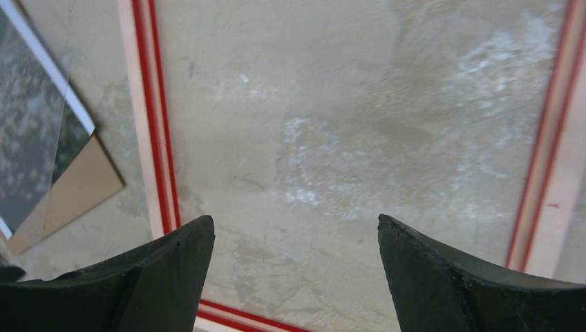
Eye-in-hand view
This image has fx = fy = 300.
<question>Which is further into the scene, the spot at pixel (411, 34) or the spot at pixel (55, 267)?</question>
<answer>The spot at pixel (55, 267) is the farther one.</answer>
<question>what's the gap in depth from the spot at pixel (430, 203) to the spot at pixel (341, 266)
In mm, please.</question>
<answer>The gap is 42 millimetres.</answer>
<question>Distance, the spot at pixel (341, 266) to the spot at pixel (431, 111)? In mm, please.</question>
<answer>They're about 148 millimetres apart.</answer>
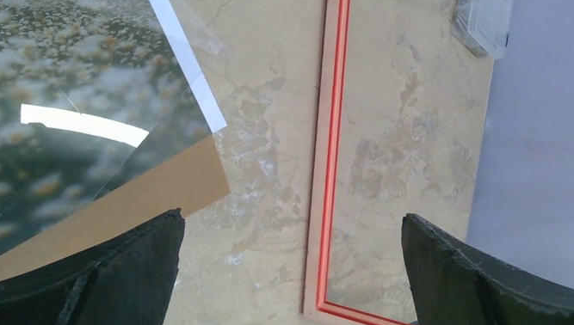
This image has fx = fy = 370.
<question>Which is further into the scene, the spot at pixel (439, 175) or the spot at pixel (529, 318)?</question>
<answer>The spot at pixel (439, 175) is the farther one.</answer>
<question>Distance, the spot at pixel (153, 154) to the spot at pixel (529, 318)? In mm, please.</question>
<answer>They're about 305 millimetres apart.</answer>
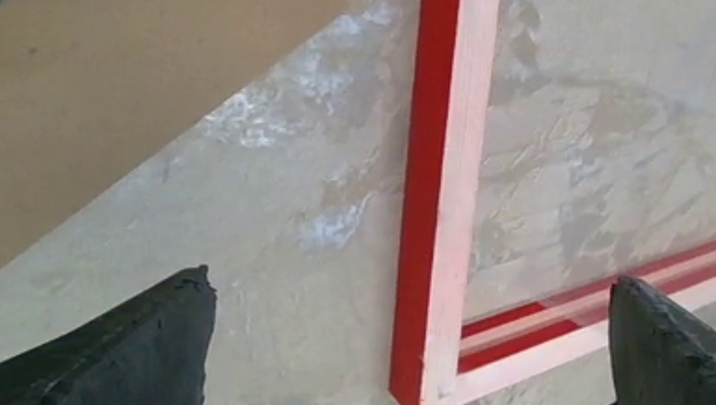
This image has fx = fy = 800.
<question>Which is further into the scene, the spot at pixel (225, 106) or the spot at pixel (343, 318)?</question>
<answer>The spot at pixel (343, 318) is the farther one.</answer>
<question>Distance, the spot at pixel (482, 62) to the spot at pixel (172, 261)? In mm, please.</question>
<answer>They're about 110 millimetres apart.</answer>
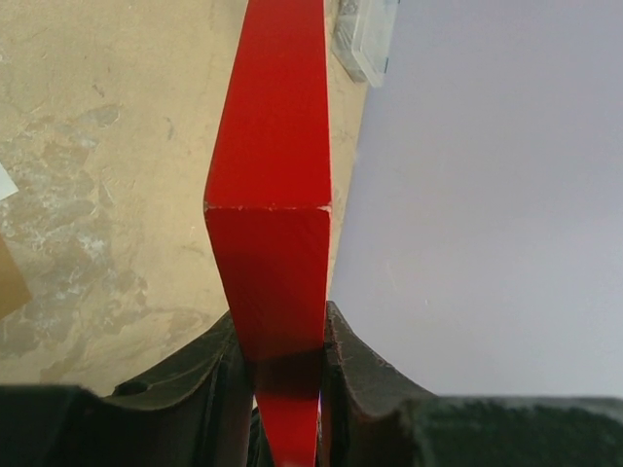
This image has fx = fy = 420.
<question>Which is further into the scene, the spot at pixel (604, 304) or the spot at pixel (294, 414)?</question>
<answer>The spot at pixel (604, 304) is the farther one.</answer>
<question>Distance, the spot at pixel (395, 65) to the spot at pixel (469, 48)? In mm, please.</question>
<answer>They're about 136 millimetres apart.</answer>
